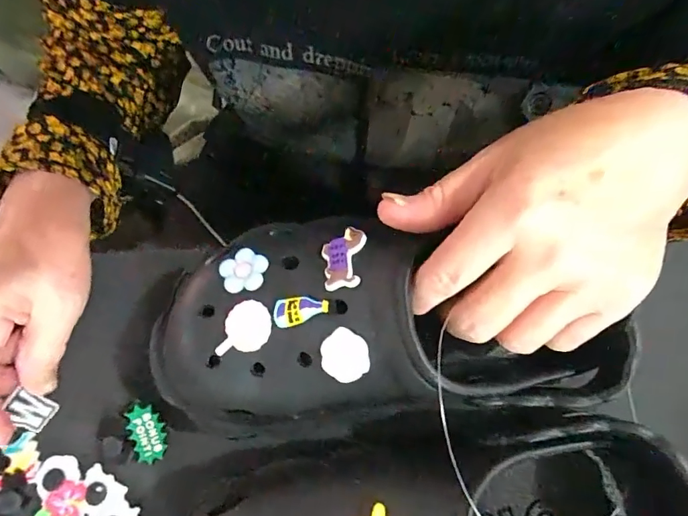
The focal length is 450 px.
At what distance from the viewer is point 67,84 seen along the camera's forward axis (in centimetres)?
31.3

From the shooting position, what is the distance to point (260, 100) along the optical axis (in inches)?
11.92

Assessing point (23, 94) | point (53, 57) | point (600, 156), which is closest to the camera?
point (600, 156)

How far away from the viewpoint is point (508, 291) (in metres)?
0.177

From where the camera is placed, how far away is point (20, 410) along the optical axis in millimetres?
256

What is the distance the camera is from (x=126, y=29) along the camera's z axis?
335mm

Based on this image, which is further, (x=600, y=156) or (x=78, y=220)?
(x=78, y=220)

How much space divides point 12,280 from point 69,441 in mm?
105

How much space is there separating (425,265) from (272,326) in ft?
0.251

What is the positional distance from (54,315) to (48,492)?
0.328 ft

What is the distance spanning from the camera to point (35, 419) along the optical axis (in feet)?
0.862

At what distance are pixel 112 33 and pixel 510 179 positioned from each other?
0.309m

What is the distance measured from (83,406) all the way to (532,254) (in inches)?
10.57

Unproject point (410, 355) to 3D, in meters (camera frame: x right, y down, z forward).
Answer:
(0.027, 0.039, 0.183)

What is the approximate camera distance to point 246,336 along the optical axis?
213mm

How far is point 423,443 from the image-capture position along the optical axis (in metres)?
0.183

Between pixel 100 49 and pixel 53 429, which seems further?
pixel 100 49

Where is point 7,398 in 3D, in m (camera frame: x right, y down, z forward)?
(-0.188, 0.079, 0.255)

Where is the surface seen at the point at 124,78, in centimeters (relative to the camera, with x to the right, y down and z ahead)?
(-16.1, -13.2, 33.3)

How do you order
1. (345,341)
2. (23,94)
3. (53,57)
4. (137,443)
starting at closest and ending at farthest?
(345,341)
(137,443)
(53,57)
(23,94)

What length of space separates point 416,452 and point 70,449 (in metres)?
0.213

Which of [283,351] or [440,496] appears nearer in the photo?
[440,496]

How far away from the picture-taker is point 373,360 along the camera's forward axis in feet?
0.635
